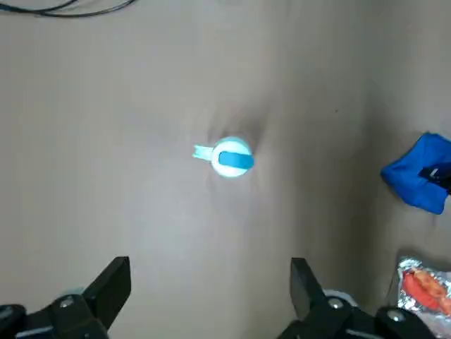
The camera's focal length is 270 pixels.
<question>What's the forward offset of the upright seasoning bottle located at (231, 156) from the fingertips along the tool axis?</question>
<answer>It's 10.4 inches.</answer>
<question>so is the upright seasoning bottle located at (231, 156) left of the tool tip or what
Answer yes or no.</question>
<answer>No</answer>
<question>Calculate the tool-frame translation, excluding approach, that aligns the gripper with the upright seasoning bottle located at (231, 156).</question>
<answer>Move the gripper 0.4 inches to the right and 1.7 inches up.</answer>
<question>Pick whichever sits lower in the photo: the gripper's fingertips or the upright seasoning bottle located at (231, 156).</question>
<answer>In the photo, the gripper's fingertips appear lower than the upright seasoning bottle located at (231, 156).</answer>
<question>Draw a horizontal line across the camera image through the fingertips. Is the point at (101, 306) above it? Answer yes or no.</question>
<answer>No.</answer>
